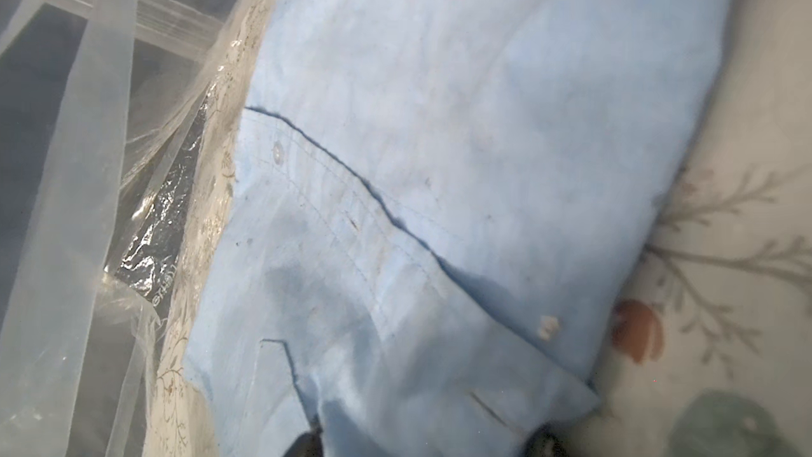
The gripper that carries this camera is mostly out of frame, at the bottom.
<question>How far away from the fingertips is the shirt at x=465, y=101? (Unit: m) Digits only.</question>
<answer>0.079</answer>
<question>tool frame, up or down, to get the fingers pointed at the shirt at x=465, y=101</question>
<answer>up</answer>
